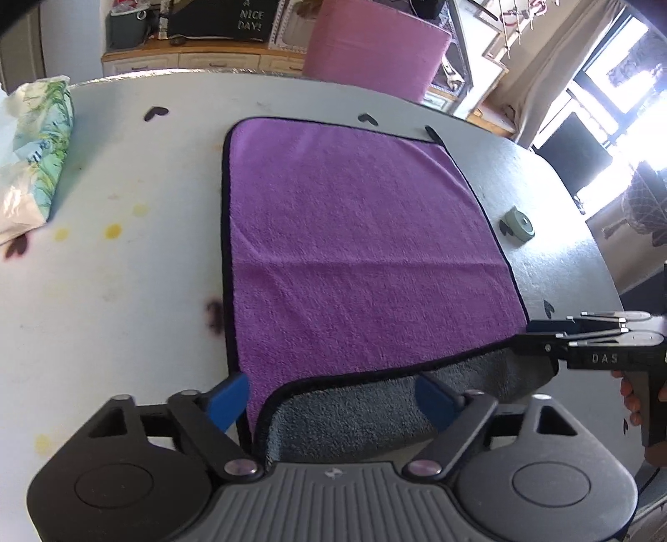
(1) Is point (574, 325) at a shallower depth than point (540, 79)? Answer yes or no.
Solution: Yes.
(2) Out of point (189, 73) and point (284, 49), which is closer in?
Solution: Point (189, 73).
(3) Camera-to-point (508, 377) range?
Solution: About 23.7 cm.
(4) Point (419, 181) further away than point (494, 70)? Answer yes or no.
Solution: No.
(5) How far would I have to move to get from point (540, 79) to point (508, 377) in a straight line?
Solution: About 305.8 cm.
